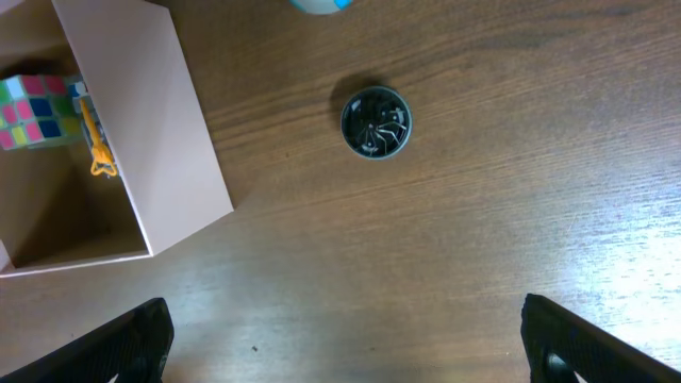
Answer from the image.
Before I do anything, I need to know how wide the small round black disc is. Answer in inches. 2.1 in
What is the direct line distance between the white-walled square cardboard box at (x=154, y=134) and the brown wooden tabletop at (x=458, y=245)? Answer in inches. 10.3 in
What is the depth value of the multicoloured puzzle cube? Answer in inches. 12.1 in
